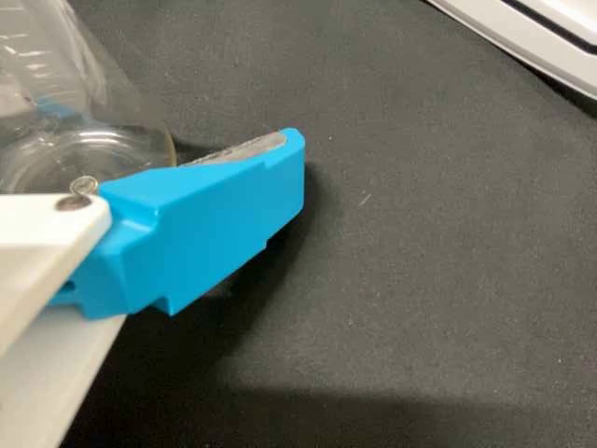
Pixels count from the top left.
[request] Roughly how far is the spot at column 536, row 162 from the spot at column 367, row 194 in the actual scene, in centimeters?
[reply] 8.9 cm
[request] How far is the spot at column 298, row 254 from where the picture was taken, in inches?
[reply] 6.8 in
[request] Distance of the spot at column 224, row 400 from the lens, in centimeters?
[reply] 14.1 cm
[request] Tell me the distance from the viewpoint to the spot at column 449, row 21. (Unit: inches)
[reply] 10.4 in
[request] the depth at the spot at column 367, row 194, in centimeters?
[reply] 19.0 cm
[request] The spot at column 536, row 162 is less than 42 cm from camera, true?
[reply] Yep
